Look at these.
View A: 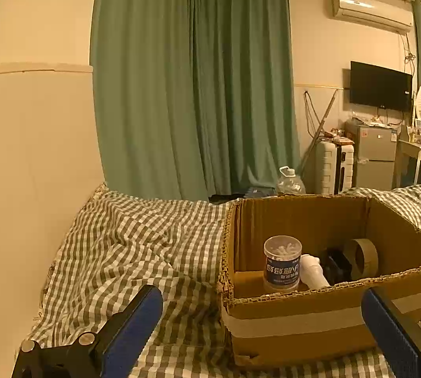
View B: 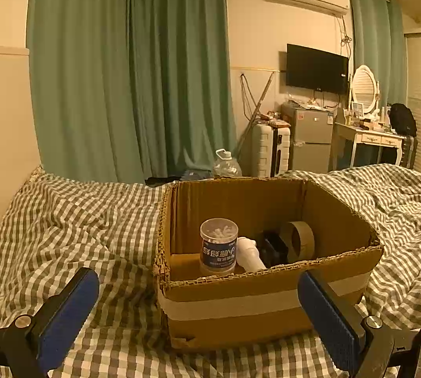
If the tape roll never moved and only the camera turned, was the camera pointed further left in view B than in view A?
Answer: no
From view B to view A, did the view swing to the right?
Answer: no
